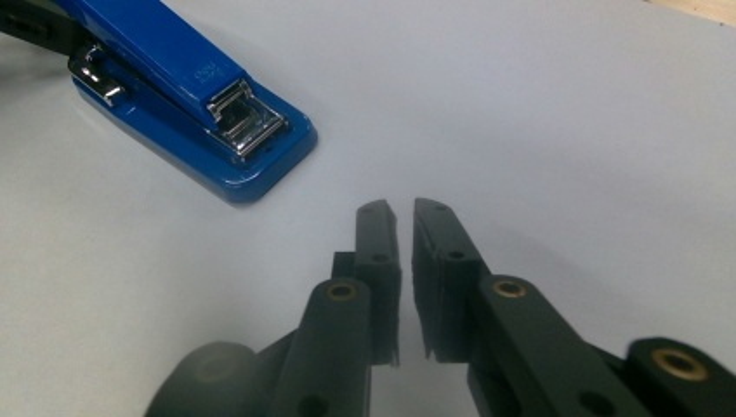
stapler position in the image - (186, 70)
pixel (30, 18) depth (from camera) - 17 centimeters
